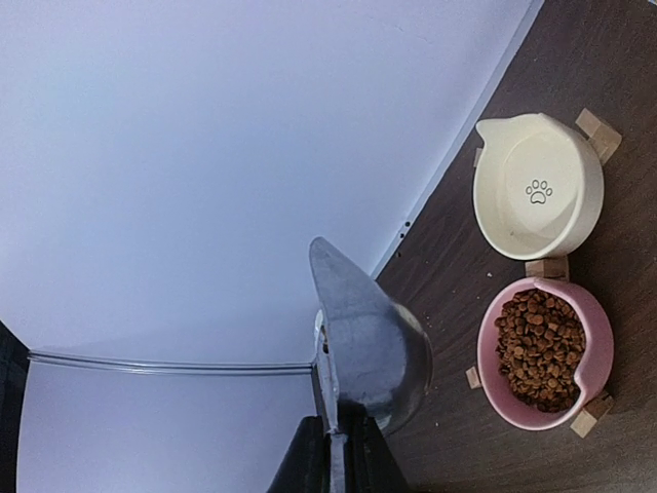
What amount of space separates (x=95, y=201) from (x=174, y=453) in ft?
2.432

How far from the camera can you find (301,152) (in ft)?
1.466

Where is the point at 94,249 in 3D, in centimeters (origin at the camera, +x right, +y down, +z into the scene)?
(-43.0, 0.8, 52.6)

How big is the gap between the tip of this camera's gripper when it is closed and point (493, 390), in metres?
0.248

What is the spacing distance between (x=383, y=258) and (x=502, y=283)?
0.311 meters

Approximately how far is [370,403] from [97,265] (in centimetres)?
66.2

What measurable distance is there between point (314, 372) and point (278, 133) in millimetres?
810

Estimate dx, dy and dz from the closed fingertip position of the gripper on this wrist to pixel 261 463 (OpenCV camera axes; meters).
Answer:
(-0.209, 0.569, 0.753)

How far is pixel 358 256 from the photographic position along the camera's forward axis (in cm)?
64.3

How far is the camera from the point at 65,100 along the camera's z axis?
31.4 cm

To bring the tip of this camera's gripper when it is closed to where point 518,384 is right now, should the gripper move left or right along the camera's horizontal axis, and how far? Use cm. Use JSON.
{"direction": "right", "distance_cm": 15.9}

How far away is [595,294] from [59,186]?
673 mm

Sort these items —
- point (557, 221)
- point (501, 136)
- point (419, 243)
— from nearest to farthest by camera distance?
point (557, 221) → point (501, 136) → point (419, 243)

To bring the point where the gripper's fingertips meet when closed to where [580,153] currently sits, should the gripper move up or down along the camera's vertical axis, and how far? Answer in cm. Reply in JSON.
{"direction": "up", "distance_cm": 12.1}

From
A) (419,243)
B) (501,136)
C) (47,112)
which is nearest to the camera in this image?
(501,136)

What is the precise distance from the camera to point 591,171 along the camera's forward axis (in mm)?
209

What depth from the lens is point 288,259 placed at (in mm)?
623

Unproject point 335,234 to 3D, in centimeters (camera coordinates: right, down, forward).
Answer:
(0.2, -1.7, 58.7)

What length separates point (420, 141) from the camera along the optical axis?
1.488ft

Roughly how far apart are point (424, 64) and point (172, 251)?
1.602ft

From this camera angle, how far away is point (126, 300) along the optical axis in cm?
66.6

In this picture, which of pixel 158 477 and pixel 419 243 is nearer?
pixel 419 243

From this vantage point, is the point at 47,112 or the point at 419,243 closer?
the point at 47,112

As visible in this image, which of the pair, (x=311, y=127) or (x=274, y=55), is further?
(x=311, y=127)

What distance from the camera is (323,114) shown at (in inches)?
15.98

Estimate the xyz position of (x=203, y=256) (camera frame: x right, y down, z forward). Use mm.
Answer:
(-230, 20, 586)

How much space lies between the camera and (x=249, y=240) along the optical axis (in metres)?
0.571
